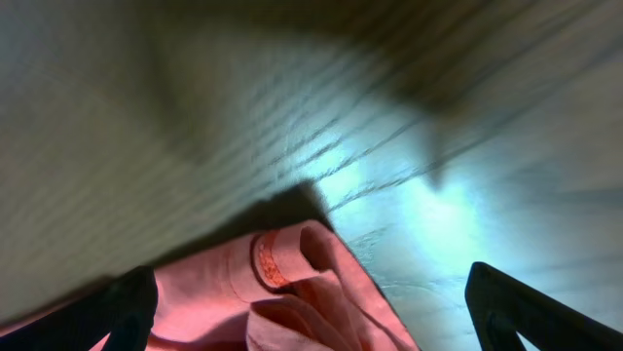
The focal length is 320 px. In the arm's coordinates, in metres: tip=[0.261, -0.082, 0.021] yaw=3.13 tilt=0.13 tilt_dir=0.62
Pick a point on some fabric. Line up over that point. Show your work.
Fabric: at (275, 292)
Going straight down, the gripper lands at: (316, 228)
Error right in the picture ≈ -0.014 m
Error up in the picture ≈ -0.022 m
Picture right, in the arm's axes = (cos(yaw), sin(yaw)) = (cos(3.13), sin(3.13)) = (-1.000, 0.012)
Picture up, in the arm's axes = (-sin(yaw), cos(yaw)) = (-0.012, -1.000)
Move = error right × picture right + error up × picture up = -0.014 × (-1.000, 0.012) + (-0.022) × (-0.012, -1.000) = (0.014, 0.022) m
Goal = tip + move = (0.261, -0.082) + (0.014, 0.022) = (0.275, -0.060) m
Distance to move = √(0.014² + 0.022²) = 0.026 m
Lined up before moving (within 0.02 m)? 0.026 ≥ 0.02, so no
